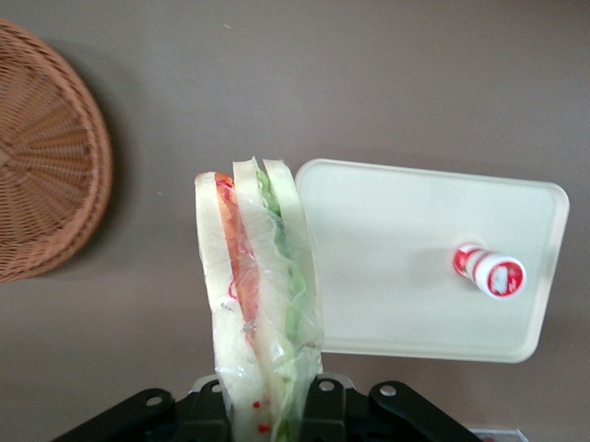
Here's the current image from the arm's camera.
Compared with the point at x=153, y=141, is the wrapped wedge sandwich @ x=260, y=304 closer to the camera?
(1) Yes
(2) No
1
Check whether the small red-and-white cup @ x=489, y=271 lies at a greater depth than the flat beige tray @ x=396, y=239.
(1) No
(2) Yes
1
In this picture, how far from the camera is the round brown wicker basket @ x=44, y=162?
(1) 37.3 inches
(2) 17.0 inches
2
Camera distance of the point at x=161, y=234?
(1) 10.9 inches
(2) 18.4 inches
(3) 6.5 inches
2
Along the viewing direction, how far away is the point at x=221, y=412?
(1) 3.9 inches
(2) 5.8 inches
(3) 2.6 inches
1
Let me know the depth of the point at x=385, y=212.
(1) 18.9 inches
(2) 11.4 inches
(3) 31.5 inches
1
